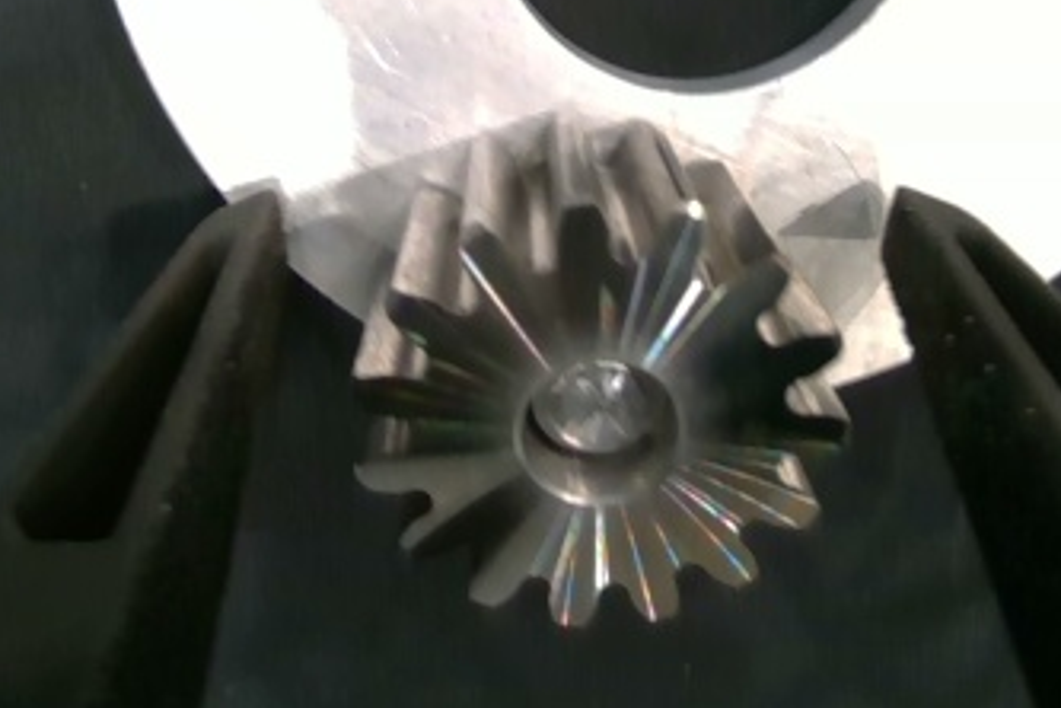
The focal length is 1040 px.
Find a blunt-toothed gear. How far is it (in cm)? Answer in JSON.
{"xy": [597, 342], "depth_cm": 10.1}
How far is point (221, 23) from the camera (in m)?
0.12
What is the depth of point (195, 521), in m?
0.09
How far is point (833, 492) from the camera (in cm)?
15.4
